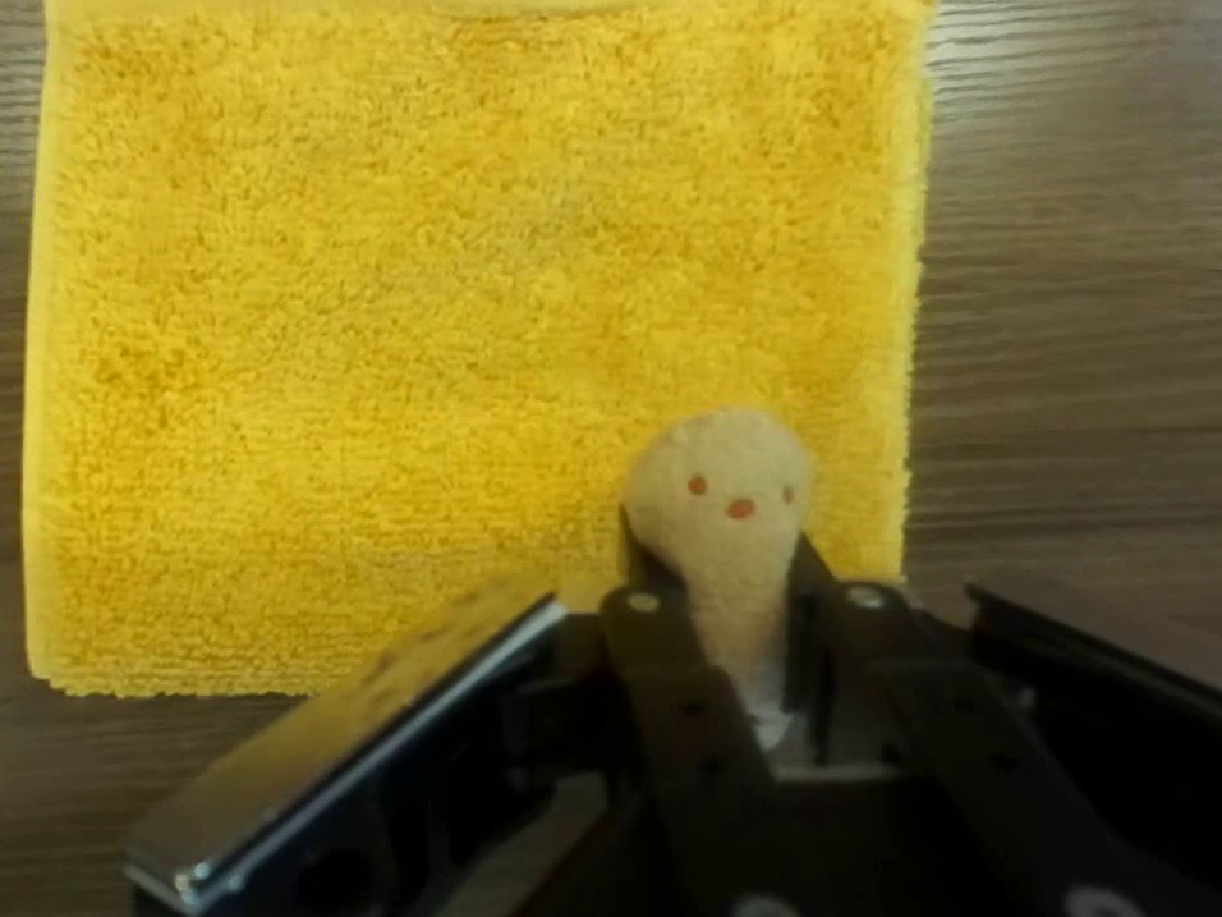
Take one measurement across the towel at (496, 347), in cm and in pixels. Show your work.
Real size ≈ 19.4 cm
Edges: (27, 347), (910, 347)
Size in pixels = 910 - 27 = 883 px
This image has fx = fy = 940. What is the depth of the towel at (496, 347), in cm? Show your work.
Depth = focal length × real size / size in pixels = 940 × 19.4 / 883 = 20.7 cm
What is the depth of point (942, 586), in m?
0.23
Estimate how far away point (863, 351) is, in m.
0.21
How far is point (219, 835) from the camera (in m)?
0.09
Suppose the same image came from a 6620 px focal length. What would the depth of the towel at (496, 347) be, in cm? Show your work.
Depth = focal length × real size / size in pixels = 6620 × 19.4 / 883 = 145.4 cm
